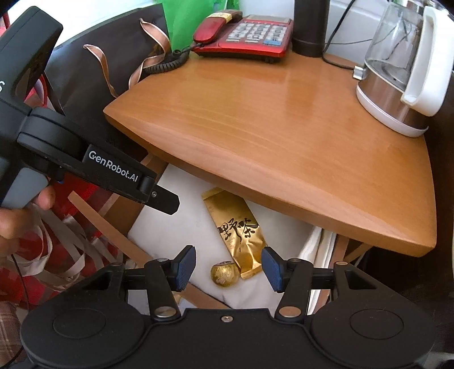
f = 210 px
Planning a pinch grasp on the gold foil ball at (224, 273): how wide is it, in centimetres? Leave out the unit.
3.9

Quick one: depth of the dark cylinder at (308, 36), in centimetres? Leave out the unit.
31.7

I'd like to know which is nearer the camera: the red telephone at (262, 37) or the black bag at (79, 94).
black bag

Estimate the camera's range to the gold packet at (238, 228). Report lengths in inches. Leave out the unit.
12.1

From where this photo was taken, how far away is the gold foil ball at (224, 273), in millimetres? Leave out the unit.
280

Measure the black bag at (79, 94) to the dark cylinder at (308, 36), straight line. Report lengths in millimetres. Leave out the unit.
443

